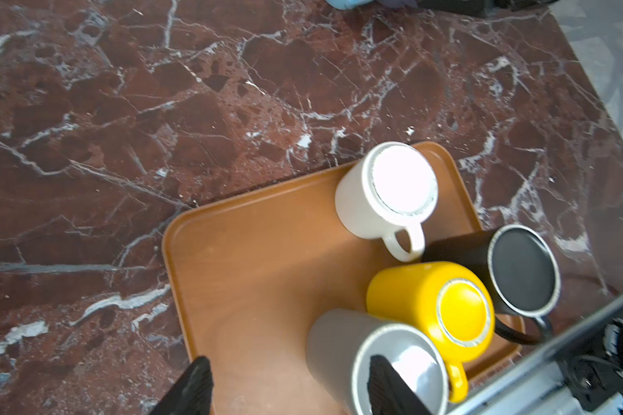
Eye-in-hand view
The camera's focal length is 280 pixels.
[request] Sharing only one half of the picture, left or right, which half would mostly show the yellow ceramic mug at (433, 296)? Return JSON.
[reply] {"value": "right"}
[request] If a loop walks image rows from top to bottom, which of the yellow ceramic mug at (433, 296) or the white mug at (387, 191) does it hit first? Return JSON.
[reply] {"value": "the white mug"}
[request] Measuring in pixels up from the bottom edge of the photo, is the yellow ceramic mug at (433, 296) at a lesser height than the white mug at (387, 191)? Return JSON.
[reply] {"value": "yes"}
